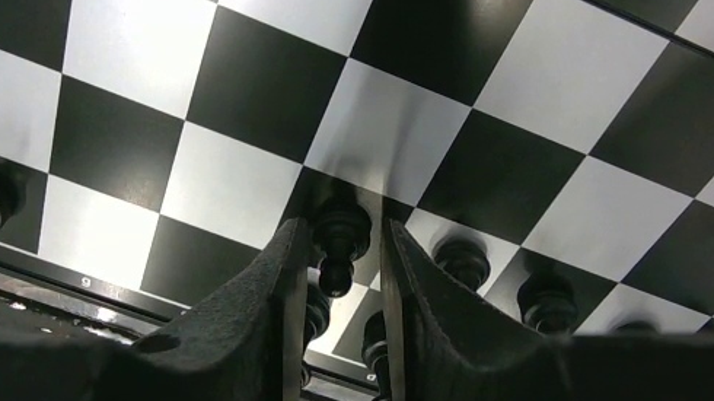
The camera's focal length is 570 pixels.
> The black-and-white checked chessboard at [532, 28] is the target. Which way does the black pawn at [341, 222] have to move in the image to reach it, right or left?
Right
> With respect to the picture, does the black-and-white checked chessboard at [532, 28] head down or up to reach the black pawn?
Down
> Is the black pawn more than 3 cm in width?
No
